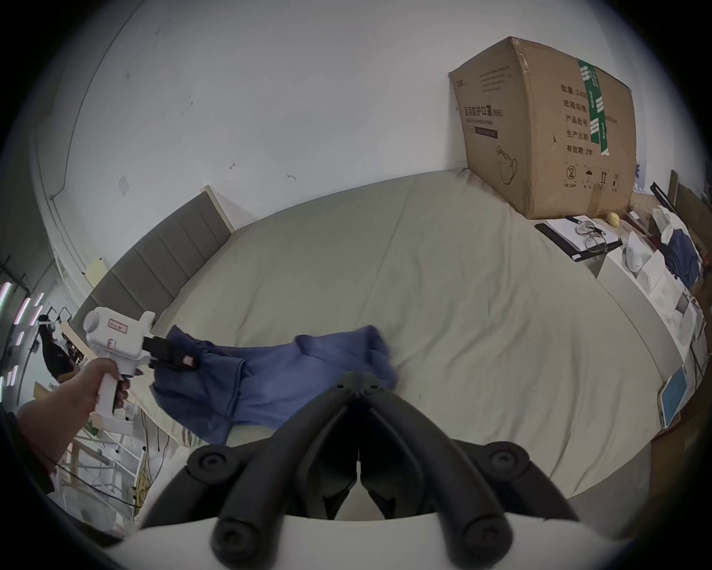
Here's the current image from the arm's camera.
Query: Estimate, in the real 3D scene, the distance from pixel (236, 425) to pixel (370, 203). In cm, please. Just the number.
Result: 79.5
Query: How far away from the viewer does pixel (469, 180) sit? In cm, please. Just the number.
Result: 71.2
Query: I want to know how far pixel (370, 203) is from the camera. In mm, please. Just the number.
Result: 776
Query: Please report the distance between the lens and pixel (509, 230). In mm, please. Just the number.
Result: 423
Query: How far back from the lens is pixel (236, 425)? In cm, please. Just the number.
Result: 26.8
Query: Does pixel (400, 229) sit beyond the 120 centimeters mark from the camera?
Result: no
